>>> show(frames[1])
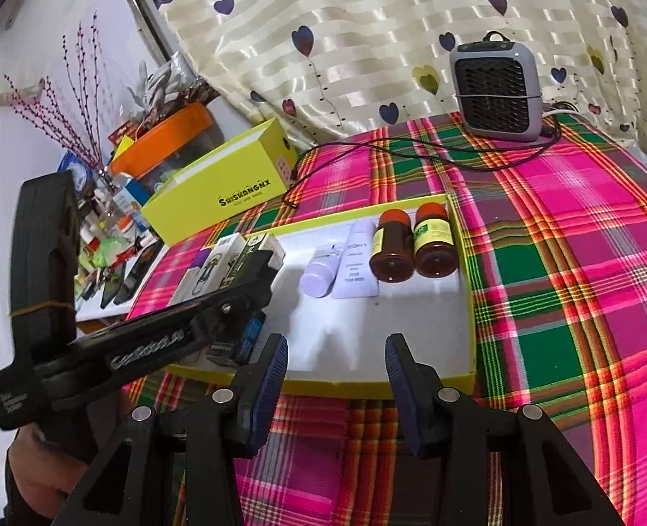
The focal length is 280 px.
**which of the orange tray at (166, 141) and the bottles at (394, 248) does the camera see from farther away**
The orange tray.

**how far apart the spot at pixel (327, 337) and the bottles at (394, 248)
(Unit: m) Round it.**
0.08 m.

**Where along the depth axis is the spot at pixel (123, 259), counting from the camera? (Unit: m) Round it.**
0.62 m.

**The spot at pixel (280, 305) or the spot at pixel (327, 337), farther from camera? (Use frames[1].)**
The spot at pixel (280, 305).

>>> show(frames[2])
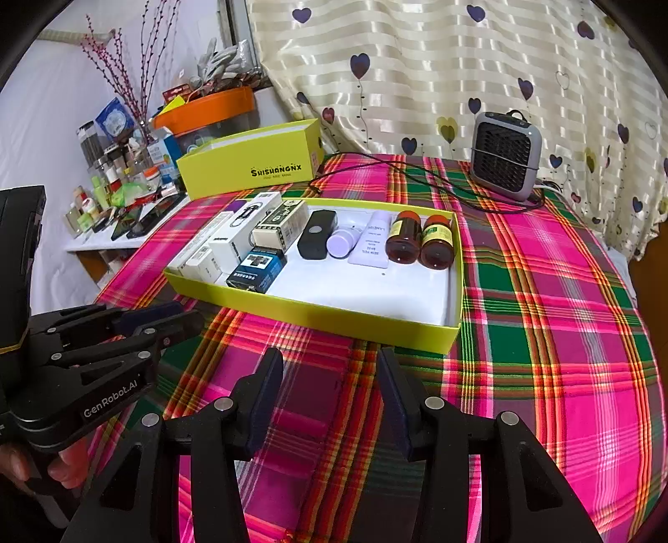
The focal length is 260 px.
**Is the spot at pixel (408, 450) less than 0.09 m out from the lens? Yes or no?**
Yes.

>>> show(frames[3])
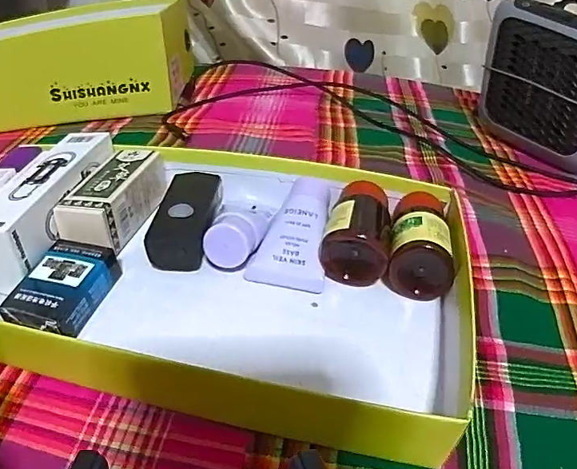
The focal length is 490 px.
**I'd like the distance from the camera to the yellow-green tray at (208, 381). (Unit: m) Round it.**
0.16 m.

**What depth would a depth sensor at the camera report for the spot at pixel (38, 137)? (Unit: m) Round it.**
0.40 m.

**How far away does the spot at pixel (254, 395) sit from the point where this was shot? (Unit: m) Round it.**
0.16 m.

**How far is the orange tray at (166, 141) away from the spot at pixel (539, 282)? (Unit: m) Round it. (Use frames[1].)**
0.68 m.

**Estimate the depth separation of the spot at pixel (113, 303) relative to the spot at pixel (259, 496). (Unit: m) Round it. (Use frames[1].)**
0.34 m.

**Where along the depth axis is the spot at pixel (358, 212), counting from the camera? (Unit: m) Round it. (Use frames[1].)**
0.25 m.

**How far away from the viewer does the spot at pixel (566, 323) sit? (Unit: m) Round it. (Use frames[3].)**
0.23 m.

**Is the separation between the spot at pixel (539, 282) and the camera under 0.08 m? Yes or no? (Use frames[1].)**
No.

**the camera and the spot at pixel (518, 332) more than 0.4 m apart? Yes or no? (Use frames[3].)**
No.

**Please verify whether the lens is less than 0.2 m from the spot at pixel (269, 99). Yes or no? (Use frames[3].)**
No.

